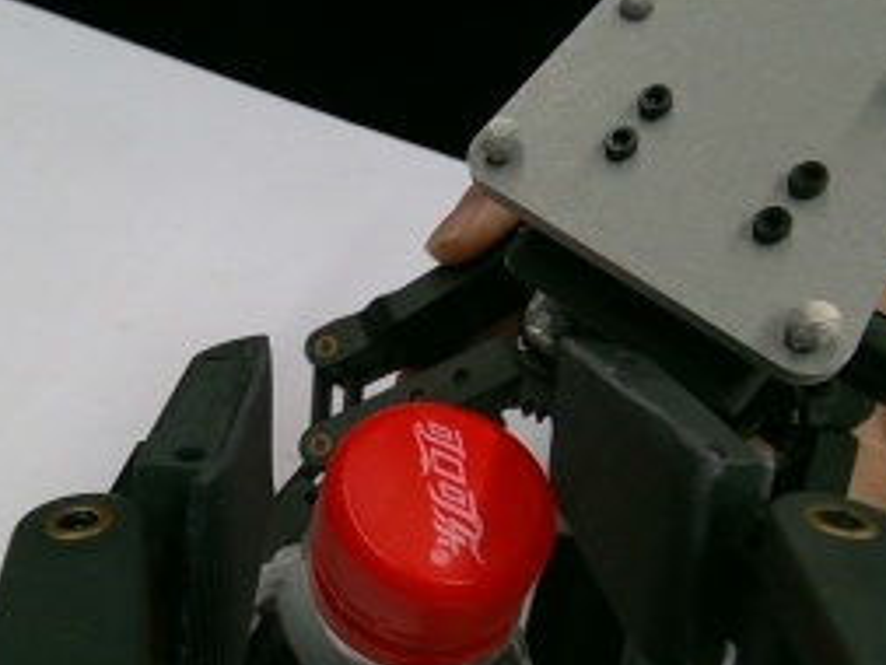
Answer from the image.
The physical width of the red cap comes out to 3 cm.
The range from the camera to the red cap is 10 cm.
